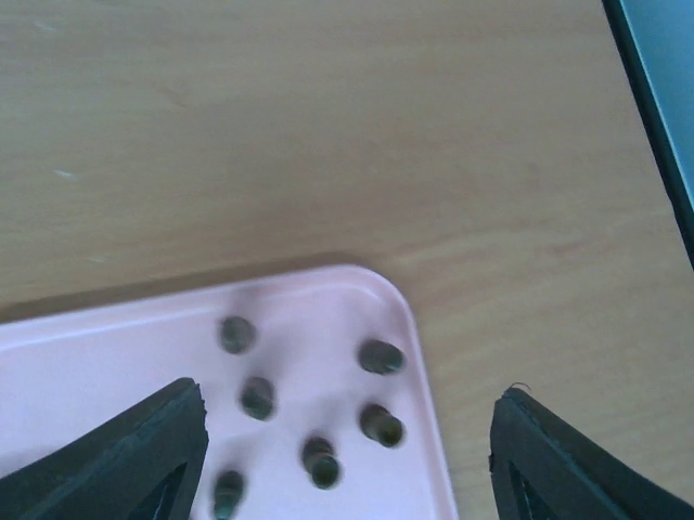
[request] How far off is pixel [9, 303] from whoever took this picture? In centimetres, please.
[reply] approximately 19.6 cm
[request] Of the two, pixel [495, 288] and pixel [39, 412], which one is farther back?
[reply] pixel [495, 288]
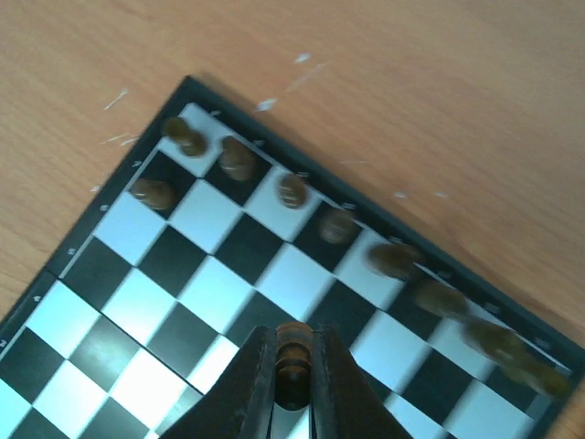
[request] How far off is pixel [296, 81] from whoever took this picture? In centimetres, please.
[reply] approximately 22.6 cm
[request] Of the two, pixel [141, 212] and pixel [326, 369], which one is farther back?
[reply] pixel [141, 212]
